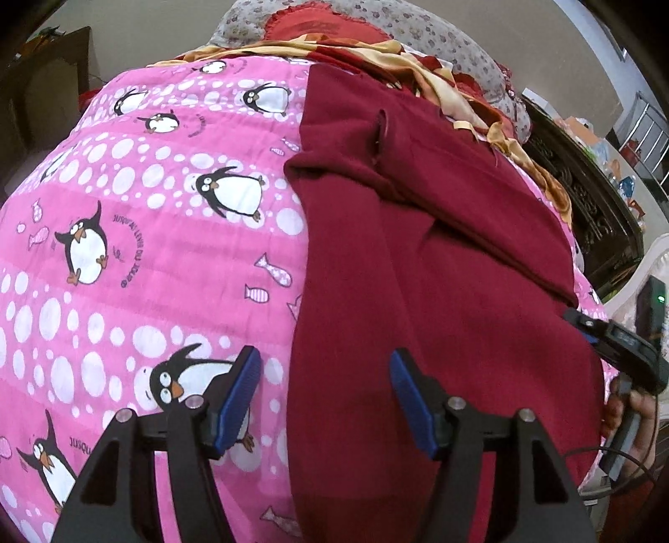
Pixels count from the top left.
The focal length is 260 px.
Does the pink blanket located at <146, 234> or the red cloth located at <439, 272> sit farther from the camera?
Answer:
the red cloth
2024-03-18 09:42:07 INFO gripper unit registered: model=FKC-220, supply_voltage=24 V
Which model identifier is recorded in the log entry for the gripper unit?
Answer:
The recorded model identifier is FKC-220.
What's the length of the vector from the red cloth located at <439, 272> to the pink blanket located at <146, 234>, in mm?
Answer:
199mm
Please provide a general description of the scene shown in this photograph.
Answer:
The photograph shows a bed covered with a pink, penguin-patterned fabric, on which a dark red cloth has been laid. Dark gripper jaws with blue pads appear in the foreground, and a hand holds a black device at the right. Patterned fabrics and dark wooden furniture are visible toward the back.
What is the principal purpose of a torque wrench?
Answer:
A torque wrench is used to tighten a fastener to a specified torque.
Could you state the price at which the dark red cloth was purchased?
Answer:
The purchase price of the cloth cannot be determined from the photograph.
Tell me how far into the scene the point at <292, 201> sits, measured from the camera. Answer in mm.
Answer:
180mm
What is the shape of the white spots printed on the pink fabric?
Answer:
Round to oval.
